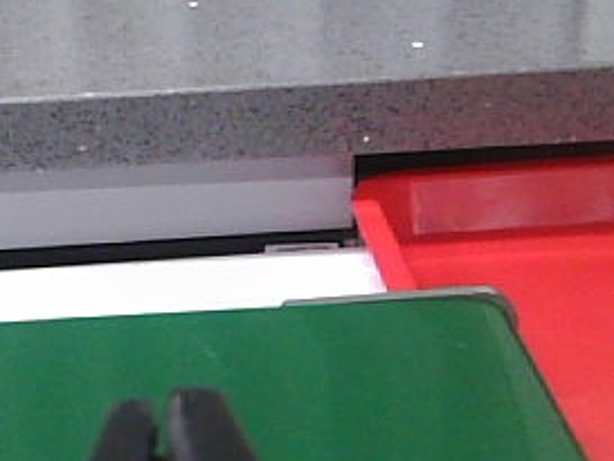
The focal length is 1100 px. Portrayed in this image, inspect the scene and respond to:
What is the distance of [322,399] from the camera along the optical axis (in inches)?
13.41

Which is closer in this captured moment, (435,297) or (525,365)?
(525,365)

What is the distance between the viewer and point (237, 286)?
54.6 centimetres

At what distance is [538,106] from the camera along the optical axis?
54.4cm

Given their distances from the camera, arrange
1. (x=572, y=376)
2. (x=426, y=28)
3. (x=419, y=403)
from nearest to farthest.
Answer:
(x=419, y=403) → (x=572, y=376) → (x=426, y=28)

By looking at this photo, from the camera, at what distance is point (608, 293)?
0.54 meters

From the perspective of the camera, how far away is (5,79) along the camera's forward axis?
0.54 meters

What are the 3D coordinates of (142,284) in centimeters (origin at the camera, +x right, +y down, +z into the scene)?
(-8.1, 2.7, 54.6)

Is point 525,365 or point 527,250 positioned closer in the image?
point 525,365

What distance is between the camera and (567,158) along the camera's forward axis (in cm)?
57.4

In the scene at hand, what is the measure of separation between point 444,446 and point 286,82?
248mm

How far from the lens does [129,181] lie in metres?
0.55

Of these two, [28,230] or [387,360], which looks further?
[28,230]

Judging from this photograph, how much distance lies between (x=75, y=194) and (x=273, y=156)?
0.334ft

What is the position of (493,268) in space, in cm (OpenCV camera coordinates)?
(8.9, 1.8, 55.8)

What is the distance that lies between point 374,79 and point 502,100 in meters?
0.06

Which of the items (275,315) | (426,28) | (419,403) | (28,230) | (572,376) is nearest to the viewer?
(419,403)

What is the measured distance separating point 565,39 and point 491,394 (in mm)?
287

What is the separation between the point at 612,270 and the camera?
0.56 metres

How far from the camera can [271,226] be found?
0.58 meters

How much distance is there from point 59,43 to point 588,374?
0.32 metres

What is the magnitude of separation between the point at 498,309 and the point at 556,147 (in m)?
0.20

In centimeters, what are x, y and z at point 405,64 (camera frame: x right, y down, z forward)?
(4.8, -8.1, 54.8)
